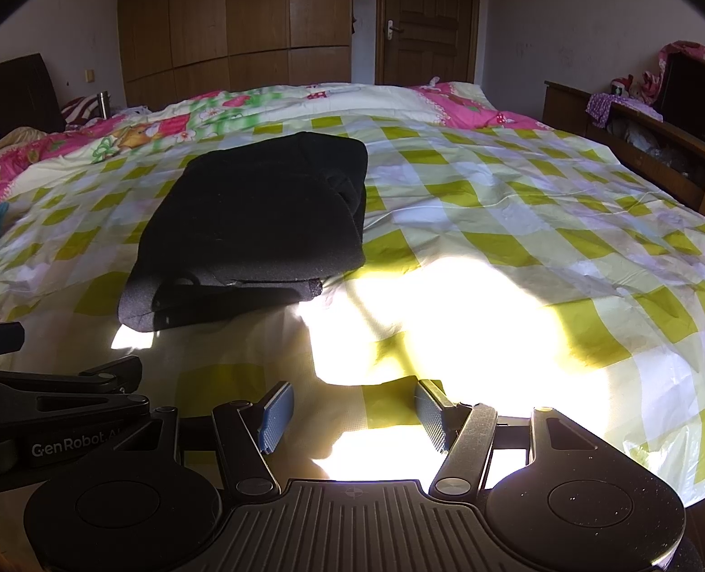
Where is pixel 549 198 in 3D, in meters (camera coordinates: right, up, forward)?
(0.234, 0.108, 0.345)

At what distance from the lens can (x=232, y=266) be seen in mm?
182

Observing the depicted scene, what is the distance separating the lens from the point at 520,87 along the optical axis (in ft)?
6.474

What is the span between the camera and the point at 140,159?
50.3 cm

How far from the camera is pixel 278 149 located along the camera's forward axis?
0.311 m

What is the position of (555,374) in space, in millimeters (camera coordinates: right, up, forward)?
(107, -45, 150)

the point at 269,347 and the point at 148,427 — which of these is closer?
the point at 148,427

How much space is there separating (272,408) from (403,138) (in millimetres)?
468

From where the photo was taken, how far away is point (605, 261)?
233mm

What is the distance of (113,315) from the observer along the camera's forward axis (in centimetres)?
19.7

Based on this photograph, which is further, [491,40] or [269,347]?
[491,40]

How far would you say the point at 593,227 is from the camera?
29.1 cm

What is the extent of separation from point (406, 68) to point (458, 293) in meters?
2.887

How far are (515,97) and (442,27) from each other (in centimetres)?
88.7

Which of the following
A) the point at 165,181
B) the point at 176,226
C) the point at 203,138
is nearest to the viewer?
the point at 176,226

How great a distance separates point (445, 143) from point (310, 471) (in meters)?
0.462

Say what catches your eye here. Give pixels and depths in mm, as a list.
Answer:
- brown door [424,38]: 2220 mm
- folded black fleece garment [260,220]: 202 mm

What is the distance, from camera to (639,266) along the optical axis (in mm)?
220
